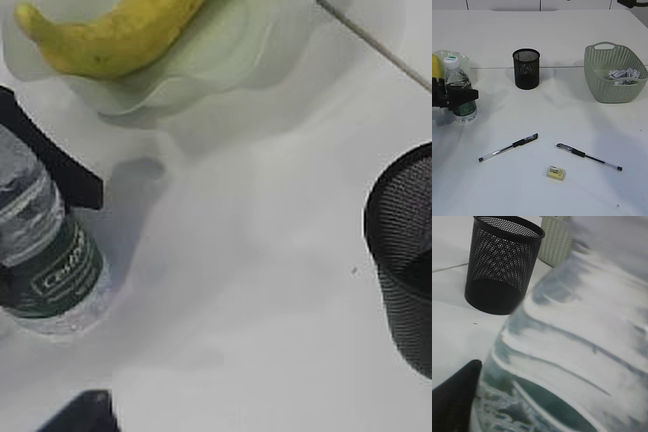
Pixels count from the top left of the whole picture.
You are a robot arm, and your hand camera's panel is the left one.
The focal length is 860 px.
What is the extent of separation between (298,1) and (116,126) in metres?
0.14

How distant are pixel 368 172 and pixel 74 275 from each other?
17.8cm

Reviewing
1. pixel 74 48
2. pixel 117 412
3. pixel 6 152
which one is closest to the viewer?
pixel 6 152

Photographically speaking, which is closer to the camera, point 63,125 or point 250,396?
point 250,396

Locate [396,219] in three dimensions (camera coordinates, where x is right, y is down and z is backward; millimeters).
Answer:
(87, 2, -410)

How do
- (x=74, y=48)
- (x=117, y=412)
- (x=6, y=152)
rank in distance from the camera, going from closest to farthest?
(x=6, y=152) → (x=117, y=412) → (x=74, y=48)

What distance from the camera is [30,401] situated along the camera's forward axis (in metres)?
0.49

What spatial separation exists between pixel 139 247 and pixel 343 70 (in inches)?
6.80

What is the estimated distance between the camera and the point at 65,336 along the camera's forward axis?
504 mm

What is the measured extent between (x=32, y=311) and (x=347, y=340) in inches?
6.58

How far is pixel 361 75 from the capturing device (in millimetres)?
546

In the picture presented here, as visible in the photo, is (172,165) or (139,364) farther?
(172,165)

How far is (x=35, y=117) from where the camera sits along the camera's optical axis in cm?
60.0

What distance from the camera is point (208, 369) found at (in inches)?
18.42

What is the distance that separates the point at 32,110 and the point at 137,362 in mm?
209

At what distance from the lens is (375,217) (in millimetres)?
377

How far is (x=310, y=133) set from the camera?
20.97 inches

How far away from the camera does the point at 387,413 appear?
42.7 cm

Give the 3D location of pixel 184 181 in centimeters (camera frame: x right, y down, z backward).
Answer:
(-1.9, -2.2, -53.9)

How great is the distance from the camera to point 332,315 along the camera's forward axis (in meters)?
0.46

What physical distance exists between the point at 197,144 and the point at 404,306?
0.725 ft

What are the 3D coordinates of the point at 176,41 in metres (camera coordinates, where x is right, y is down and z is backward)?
(-0.026, -0.118, -0.594)

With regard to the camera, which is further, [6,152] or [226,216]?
[226,216]
